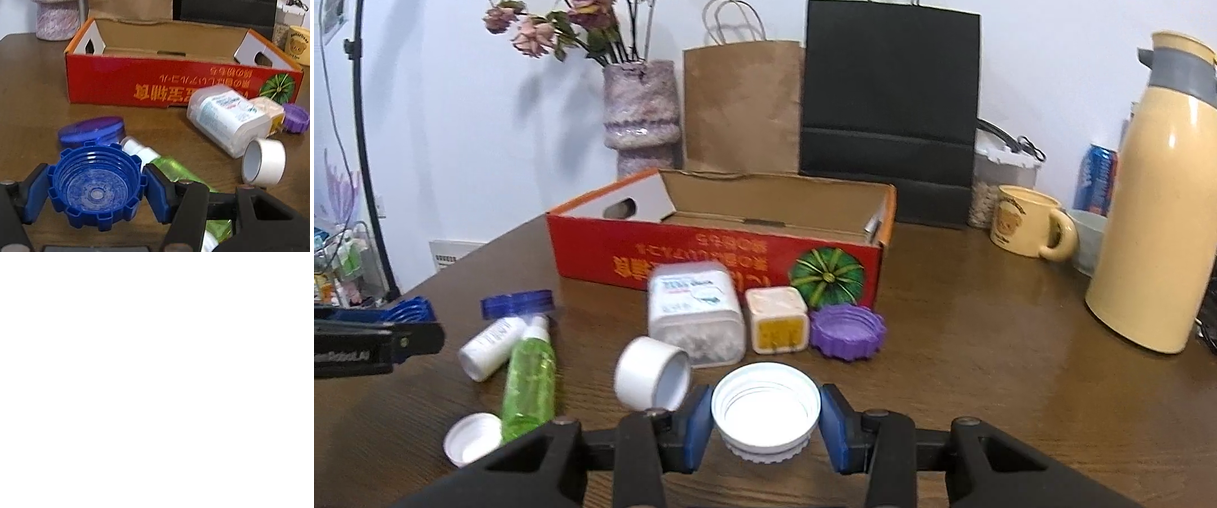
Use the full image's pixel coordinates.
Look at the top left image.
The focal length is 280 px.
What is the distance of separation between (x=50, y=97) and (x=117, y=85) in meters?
0.102

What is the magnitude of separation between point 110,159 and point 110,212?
0.037 m

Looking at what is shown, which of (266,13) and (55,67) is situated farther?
(266,13)

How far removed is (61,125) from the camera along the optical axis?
1.027 ft

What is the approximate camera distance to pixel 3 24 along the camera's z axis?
25.23 inches

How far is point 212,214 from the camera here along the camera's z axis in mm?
107

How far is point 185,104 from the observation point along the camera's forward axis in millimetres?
369

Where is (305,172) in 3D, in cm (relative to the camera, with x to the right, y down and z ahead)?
(17.5, 5.5, 28.3)

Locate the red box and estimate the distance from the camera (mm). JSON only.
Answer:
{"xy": [181, 84], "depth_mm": 347}

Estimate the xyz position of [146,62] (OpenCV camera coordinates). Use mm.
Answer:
(-9, -75, 327)

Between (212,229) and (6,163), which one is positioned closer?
(212,229)

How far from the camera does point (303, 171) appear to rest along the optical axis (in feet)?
0.931

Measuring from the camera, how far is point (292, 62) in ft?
1.240

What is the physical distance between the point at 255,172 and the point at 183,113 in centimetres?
14.2

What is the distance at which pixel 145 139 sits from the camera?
0.308 meters

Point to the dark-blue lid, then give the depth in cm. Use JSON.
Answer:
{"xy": [92, 130], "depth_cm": 25.0}

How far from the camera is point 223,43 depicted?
21.57 inches

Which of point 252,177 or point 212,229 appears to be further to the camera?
point 252,177

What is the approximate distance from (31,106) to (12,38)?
1.191ft

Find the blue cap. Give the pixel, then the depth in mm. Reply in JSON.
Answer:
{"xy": [96, 188], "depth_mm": 142}
